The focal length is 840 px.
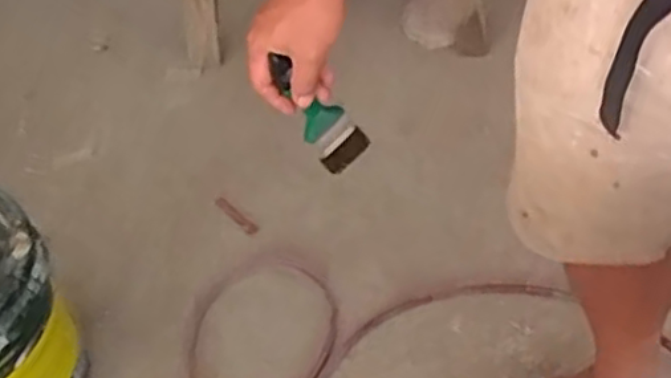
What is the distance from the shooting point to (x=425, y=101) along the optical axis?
65.51 inches

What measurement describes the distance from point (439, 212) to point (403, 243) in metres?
0.097

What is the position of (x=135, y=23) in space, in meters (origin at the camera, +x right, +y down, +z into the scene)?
(-0.455, -0.377, 1.915)

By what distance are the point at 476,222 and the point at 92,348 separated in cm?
68.1

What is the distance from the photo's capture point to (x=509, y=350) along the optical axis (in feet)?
4.131

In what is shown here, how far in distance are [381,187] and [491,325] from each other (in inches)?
13.53

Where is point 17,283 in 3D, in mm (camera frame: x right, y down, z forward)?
(-391, 116, 1029)

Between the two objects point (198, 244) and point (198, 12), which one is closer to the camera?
point (198, 244)

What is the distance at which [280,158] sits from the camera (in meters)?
1.583

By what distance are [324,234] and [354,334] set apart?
205mm

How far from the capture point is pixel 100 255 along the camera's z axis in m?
1.512

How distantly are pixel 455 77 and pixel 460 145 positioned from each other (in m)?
0.183

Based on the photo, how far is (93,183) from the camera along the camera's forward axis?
164.5 centimetres

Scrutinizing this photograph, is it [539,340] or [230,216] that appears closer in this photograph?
[539,340]

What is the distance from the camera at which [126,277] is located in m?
1.472

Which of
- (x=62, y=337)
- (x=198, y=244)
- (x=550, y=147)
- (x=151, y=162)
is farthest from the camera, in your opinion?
(x=151, y=162)

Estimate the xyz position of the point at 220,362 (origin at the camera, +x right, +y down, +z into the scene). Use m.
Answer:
(-0.176, 0.267, 1.279)

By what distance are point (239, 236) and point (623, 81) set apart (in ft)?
3.179

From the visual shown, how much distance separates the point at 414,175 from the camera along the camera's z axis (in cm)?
154.3

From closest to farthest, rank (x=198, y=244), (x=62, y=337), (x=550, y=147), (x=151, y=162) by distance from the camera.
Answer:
(x=550, y=147)
(x=62, y=337)
(x=198, y=244)
(x=151, y=162)

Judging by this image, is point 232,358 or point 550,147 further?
point 232,358

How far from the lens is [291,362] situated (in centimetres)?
127.0

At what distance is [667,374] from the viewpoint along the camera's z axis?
3.766ft
